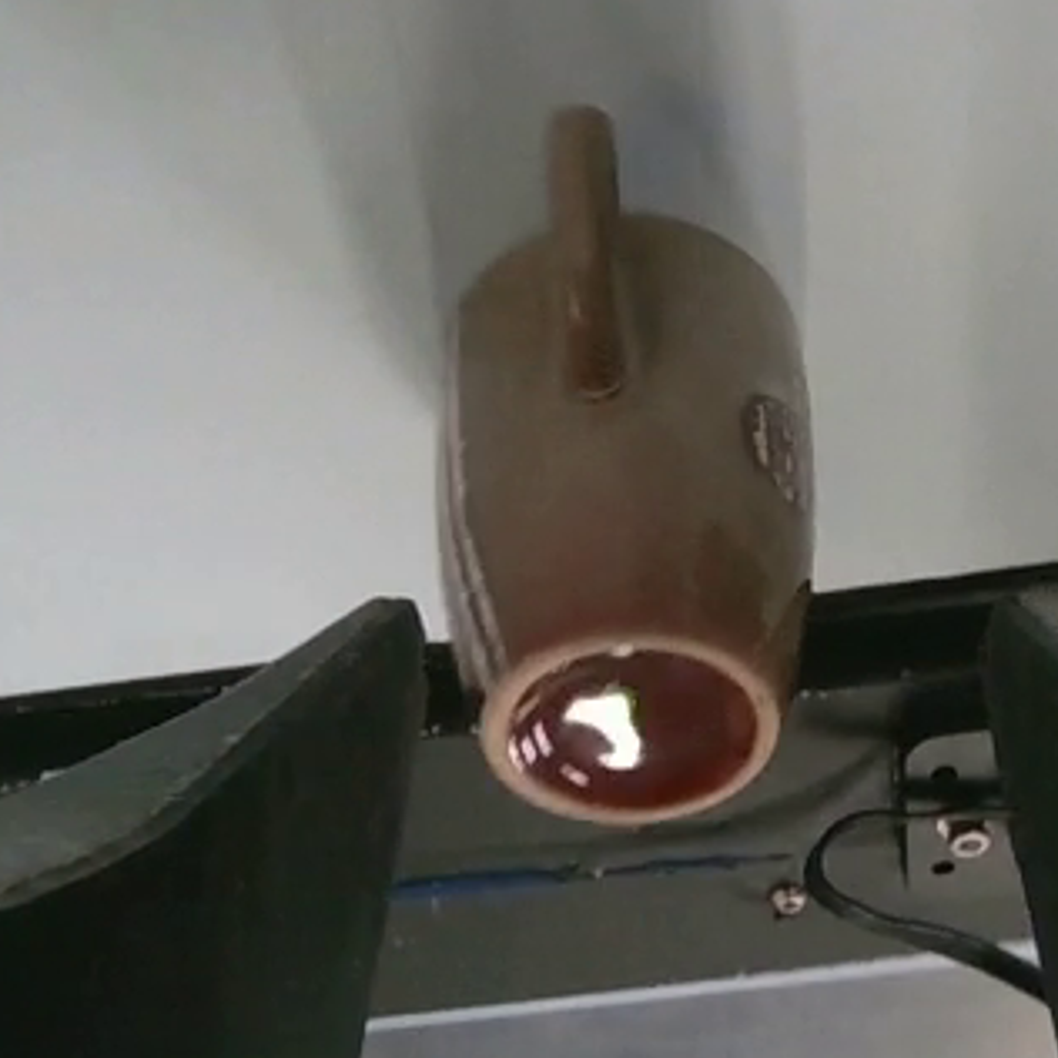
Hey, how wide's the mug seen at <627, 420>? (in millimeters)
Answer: About 56mm.
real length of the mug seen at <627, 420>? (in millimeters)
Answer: About 96mm.
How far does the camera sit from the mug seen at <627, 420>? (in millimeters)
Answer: About 190mm.
